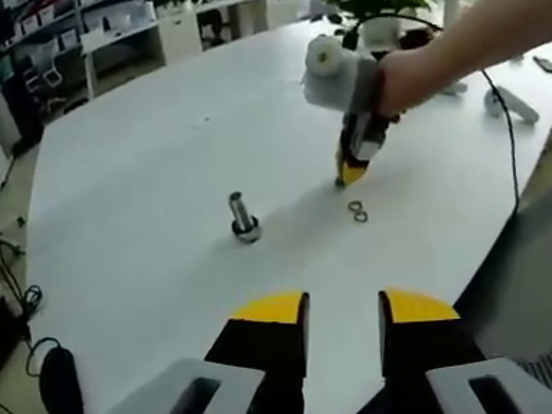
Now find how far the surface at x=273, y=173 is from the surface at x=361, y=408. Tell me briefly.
Approximately 35.3 cm.
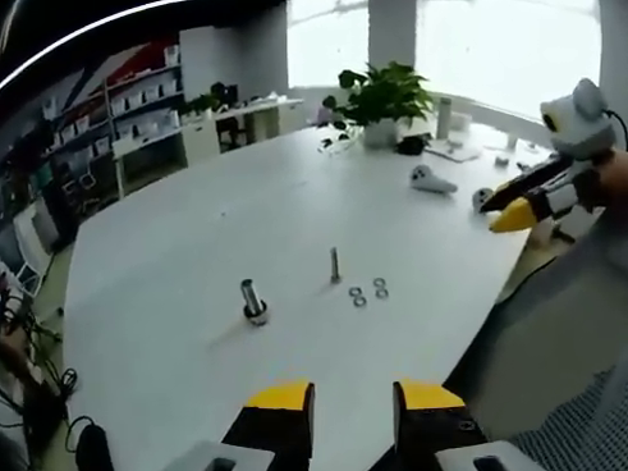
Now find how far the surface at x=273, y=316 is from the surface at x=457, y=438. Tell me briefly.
Approximately 33.2 cm.
